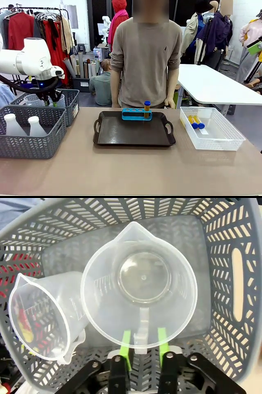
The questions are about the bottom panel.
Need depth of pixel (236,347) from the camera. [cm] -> 14.5
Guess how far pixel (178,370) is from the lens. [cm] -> 8.7
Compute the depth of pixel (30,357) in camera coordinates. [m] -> 0.179
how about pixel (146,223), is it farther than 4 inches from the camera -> yes
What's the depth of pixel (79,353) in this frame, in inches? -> 10.1
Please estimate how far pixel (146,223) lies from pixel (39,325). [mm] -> 216
